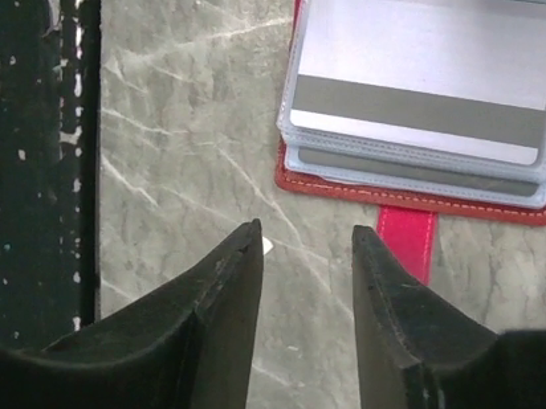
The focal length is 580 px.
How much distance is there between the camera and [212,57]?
23.1 cm

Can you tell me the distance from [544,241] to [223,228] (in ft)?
0.41

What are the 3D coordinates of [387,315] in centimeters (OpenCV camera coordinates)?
(1.7, 1.7, 8.6)

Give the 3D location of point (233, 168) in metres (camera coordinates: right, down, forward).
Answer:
(-0.015, -0.015, 0.235)

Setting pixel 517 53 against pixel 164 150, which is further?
pixel 164 150

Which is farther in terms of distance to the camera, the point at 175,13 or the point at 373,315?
the point at 175,13

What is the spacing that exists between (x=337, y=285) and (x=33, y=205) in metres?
0.14

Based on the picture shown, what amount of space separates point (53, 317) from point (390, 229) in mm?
156

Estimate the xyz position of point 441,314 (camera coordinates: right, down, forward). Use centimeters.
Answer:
(2.6, 1.7, 8.7)

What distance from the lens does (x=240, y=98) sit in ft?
0.75

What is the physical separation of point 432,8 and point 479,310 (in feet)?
0.37

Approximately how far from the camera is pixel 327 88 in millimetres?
201

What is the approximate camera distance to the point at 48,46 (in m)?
0.25

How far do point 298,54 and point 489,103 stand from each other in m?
0.07

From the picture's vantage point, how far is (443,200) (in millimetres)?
207

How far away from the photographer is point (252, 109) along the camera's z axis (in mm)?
229

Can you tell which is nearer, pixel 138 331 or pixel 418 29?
pixel 138 331

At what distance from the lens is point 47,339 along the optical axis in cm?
27.0

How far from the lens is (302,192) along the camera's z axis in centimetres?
22.7

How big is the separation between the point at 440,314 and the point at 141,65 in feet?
0.62

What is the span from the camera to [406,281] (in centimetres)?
10.3

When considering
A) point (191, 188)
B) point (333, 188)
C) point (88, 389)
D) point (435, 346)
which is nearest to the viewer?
point (88, 389)

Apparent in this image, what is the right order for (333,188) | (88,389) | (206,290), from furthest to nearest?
(333,188) → (206,290) → (88,389)
